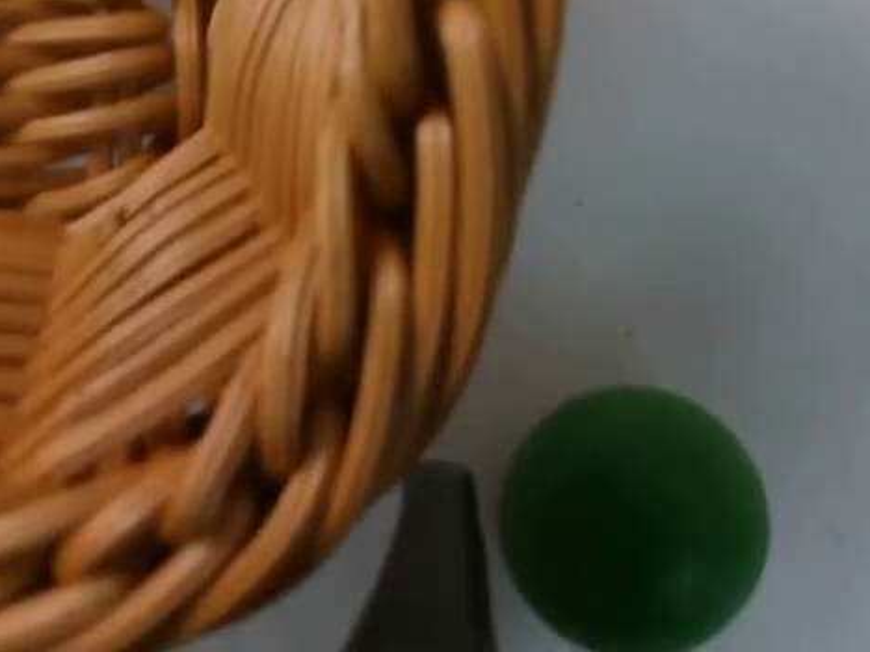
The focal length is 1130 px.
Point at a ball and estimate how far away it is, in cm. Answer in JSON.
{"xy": [632, 515], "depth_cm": 17.9}
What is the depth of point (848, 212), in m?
0.214
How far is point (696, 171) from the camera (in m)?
0.214
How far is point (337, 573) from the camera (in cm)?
20.6
